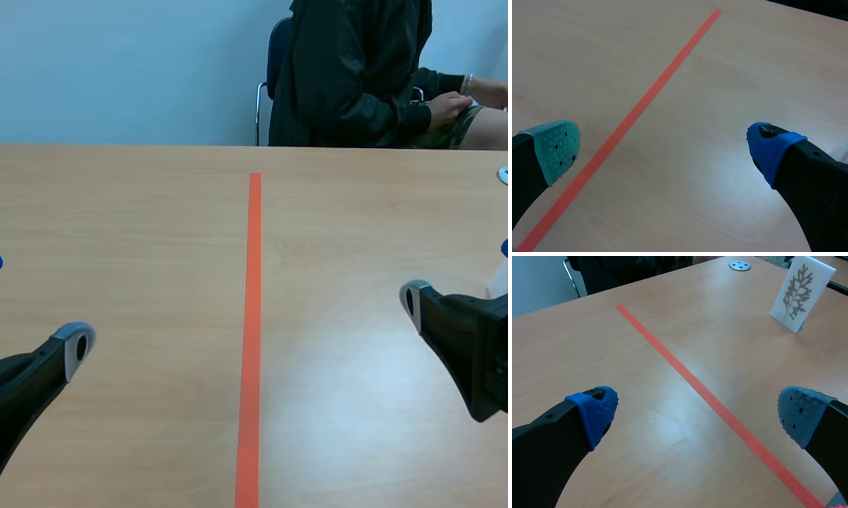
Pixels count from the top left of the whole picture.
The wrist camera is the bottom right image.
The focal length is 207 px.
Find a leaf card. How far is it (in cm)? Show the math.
Pixel: (800, 294)
Endpoints: (783, 281), (817, 301)
Size in pixels = sqrt((817 - 783)**2 + (301 - 281)**2) = 39 px
Real size ~ 8.9 cm
Depth = focal length * real size / size in pixels = 207 * 8.9 / 39 = 47.2 cm
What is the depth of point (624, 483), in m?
0.276
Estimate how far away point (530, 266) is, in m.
0.862
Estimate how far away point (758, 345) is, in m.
0.465
